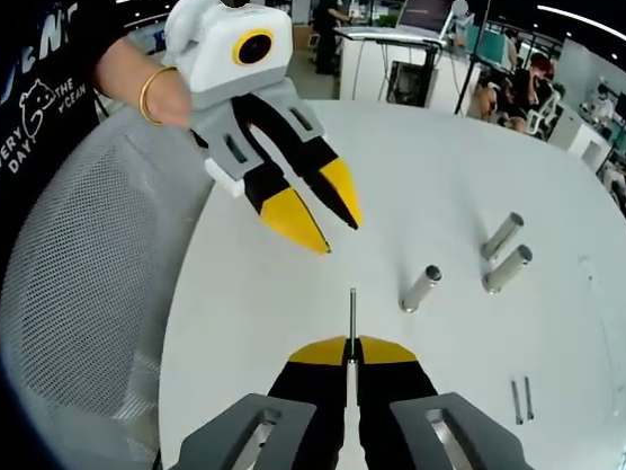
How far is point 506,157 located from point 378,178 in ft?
1.078

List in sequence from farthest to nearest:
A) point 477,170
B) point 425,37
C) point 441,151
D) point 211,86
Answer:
point 425,37, point 441,151, point 477,170, point 211,86

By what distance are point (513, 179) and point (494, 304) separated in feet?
0.920

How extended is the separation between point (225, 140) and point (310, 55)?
4.691 metres

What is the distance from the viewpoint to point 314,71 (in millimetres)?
3030

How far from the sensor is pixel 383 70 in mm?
1504

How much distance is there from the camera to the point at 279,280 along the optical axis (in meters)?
0.222

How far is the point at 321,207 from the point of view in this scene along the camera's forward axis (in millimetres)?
275

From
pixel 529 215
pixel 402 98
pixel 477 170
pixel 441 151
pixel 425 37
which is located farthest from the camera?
pixel 402 98

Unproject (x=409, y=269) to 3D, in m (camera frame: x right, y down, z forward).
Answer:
(0.095, 0.035, 0.221)

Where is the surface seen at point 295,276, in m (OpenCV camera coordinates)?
(-0.017, 0.039, 0.223)

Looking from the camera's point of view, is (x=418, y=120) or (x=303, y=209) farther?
(x=418, y=120)

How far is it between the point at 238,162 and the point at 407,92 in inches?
100.66

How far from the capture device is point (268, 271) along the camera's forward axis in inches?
8.97

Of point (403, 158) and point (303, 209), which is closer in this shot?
point (303, 209)

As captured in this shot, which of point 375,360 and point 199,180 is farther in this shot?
point 199,180

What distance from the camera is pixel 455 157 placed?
13.56 inches

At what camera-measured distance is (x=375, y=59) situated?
1.440 m

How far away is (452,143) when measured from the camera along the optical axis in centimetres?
37.3

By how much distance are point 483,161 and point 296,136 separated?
1.239ft

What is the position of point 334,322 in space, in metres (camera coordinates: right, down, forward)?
(0.018, 0.075, 0.194)

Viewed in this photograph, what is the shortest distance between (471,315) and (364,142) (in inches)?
11.80

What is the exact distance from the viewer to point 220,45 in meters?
0.092
